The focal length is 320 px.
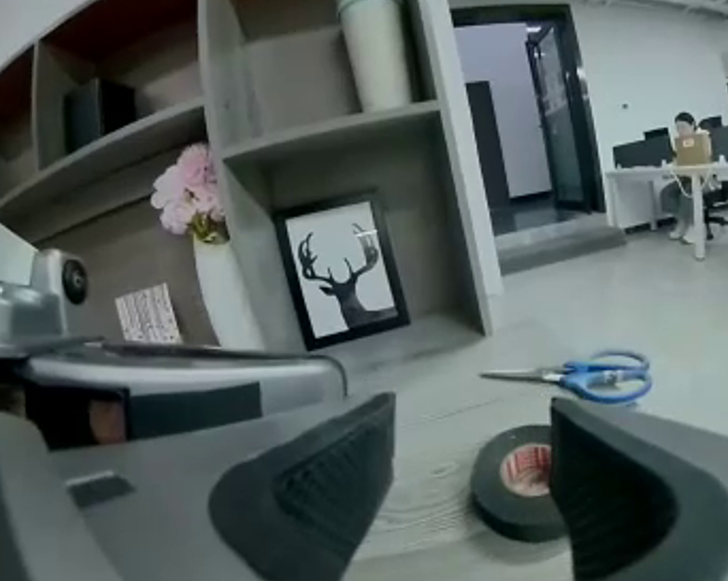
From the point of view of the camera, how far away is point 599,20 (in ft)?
6.725

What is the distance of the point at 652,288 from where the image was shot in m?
1.538

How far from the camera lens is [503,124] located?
3211 mm

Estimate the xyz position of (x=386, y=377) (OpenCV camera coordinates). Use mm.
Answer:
(22, 95, 354)

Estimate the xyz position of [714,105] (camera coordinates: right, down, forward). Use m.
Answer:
(3.913, -2.123, 1.861)

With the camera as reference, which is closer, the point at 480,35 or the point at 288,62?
the point at 288,62

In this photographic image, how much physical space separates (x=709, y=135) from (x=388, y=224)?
2441 millimetres

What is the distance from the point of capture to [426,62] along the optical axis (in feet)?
0.997

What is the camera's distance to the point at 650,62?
6.584 feet

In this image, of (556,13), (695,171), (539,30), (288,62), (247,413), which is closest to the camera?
(247,413)

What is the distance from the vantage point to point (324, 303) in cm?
47.6

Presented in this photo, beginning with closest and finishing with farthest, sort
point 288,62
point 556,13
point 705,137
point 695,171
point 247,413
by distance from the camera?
point 247,413
point 288,62
point 705,137
point 695,171
point 556,13

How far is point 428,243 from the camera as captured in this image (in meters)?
0.467

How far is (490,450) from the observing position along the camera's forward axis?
187 millimetres

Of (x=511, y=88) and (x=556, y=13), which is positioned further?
(x=511, y=88)

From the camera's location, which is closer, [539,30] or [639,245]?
[639,245]

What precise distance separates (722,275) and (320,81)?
252.8 cm

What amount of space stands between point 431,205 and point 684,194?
2692 mm

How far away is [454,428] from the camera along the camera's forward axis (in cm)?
24.4

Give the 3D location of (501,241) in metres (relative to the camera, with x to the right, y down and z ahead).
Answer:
(1.330, -0.470, 2.929)

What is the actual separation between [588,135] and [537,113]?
0.802 metres

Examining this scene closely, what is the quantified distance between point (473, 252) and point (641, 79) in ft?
12.926

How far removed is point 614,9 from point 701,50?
128.5 cm
